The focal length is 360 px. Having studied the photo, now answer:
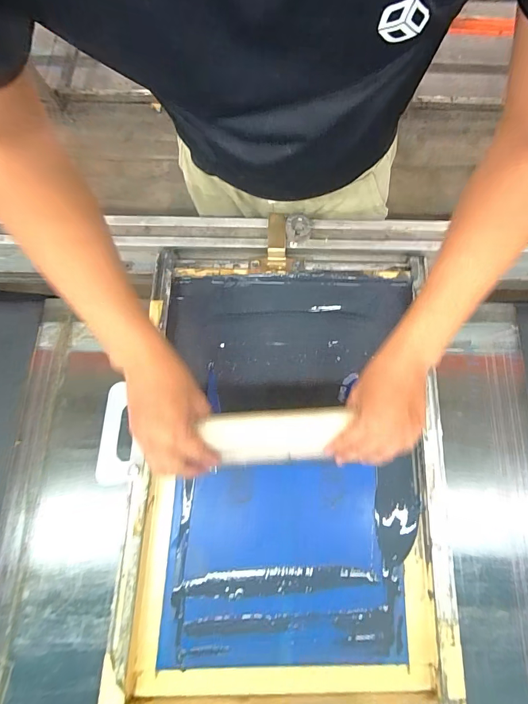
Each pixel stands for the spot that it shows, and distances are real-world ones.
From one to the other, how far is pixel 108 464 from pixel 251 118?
418mm

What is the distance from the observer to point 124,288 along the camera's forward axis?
1.256ft

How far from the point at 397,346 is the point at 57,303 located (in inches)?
19.55

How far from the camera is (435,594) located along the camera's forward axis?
0.450 m

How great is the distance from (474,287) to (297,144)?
21.1 centimetres

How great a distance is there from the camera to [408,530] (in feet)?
1.564

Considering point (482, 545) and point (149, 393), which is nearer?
point (149, 393)

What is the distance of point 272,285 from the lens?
551mm

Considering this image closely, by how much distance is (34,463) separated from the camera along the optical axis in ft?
1.779

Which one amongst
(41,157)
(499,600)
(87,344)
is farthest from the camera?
(87,344)

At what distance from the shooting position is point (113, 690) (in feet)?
1.531

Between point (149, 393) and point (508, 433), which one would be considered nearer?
point (149, 393)

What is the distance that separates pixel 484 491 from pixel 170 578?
411 mm

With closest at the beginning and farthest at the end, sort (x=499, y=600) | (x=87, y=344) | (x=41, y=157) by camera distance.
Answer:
(x=41, y=157) → (x=499, y=600) → (x=87, y=344)

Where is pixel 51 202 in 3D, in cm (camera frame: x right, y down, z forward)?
(-18.5, -13.7, 33.5)

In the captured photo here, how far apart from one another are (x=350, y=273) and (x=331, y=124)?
266 mm

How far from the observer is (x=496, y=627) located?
0.457 m

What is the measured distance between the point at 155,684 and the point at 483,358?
57.3cm

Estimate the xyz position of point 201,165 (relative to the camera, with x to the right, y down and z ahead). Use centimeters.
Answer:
(-8.1, -25.4, 47.5)

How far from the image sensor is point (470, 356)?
518mm

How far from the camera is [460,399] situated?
0.506 m

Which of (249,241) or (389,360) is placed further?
(249,241)

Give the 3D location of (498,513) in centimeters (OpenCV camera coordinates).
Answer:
(30.9, 20.7, 47.2)
